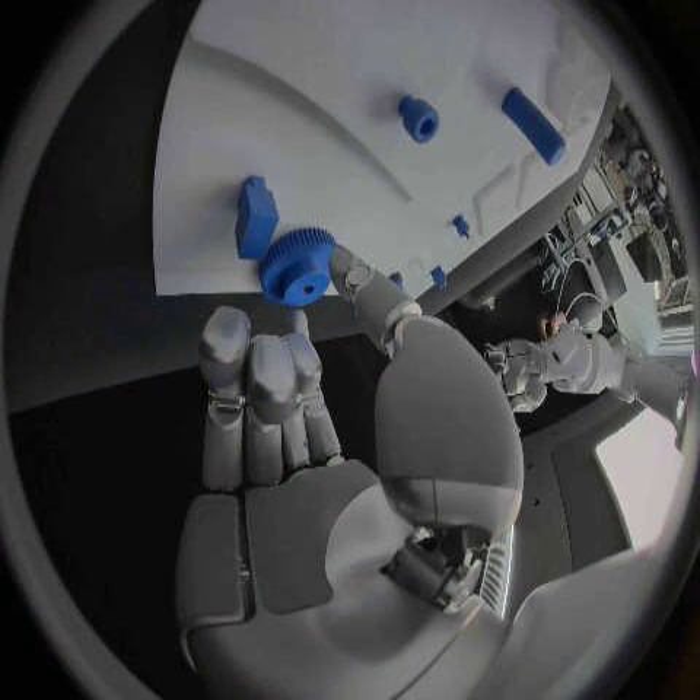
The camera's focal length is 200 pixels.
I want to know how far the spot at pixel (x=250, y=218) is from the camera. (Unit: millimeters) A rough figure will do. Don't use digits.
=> Sixty-one millimetres
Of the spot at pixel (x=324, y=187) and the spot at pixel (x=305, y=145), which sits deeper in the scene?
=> The spot at pixel (x=324, y=187)
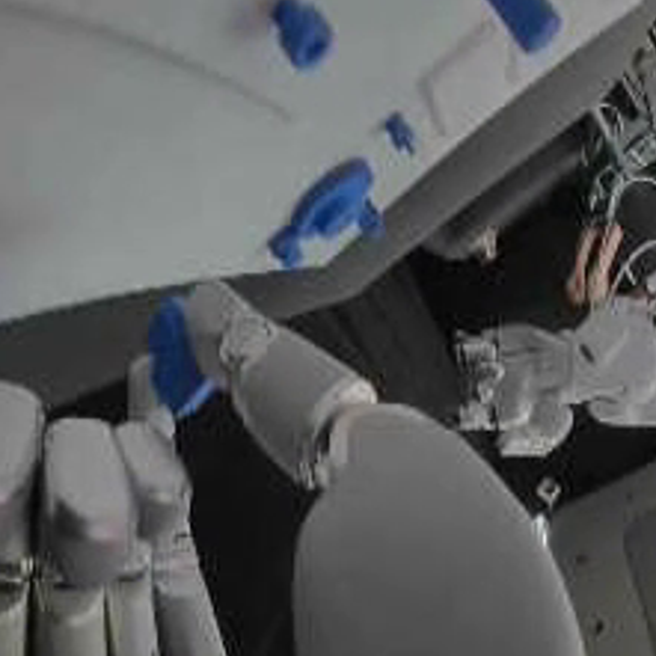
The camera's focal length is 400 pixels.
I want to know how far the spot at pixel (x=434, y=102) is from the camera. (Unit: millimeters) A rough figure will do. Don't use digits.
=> Two hundred thirty-seven millimetres
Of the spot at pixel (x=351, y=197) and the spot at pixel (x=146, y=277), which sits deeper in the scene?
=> The spot at pixel (x=351, y=197)
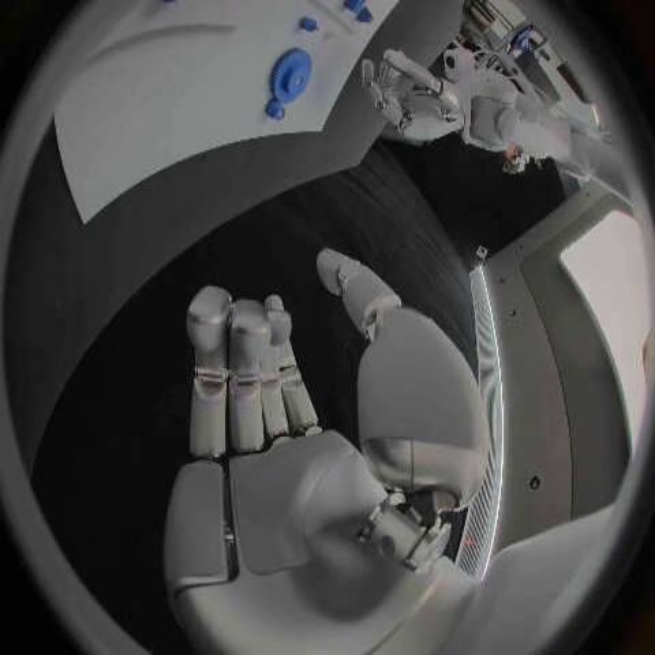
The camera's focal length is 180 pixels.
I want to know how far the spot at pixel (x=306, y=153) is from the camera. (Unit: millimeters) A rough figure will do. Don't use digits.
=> Three hundred thirty-nine millimetres
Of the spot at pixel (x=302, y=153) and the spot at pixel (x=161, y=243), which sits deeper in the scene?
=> The spot at pixel (x=302, y=153)
